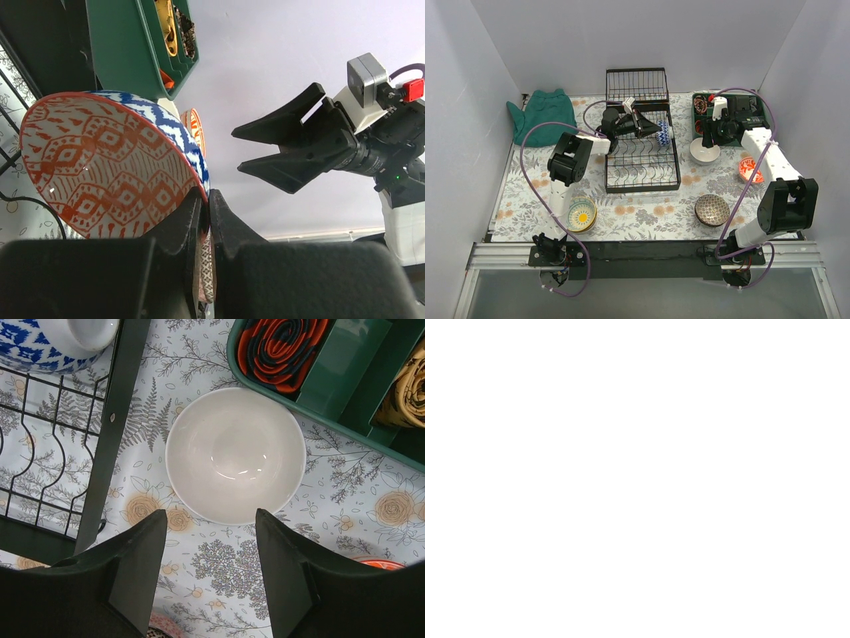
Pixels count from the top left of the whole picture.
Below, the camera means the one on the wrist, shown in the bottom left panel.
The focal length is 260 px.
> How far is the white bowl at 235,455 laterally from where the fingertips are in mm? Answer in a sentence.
I'd say 25 millimetres to the right.
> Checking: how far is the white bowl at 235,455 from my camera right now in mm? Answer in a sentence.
The camera is 280 millimetres from the white bowl at 235,455.
